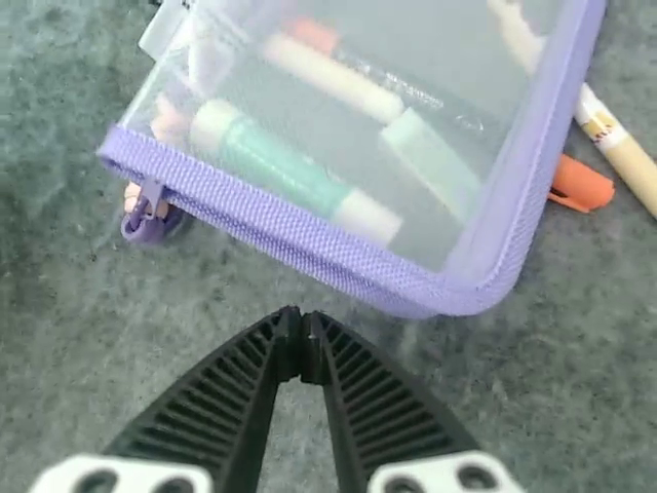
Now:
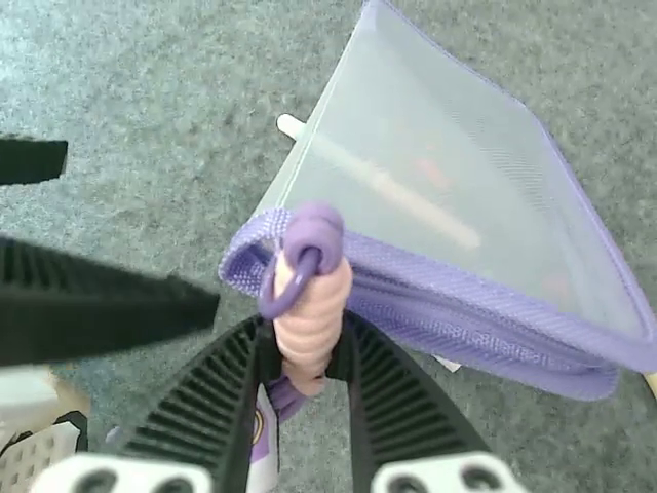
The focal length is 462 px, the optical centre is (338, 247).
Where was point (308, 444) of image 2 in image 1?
hidden
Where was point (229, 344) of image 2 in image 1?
on the gripper
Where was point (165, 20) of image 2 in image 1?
out of view
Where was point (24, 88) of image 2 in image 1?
out of view
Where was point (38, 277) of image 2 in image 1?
on the gripper
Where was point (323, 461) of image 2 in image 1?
hidden
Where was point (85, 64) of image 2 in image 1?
out of view
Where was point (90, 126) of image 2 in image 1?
out of view
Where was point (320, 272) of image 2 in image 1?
moved
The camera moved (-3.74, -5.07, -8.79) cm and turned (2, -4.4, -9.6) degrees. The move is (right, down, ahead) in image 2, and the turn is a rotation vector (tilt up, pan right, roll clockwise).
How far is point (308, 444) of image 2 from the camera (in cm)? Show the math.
Same point in image 1: hidden, so can't triangulate
Depth by eye ≈ 24.5 cm
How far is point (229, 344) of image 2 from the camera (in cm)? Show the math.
Same point in image 1: it moves with the camera, so can't triangulate
Depth by eye ≈ 11.1 cm
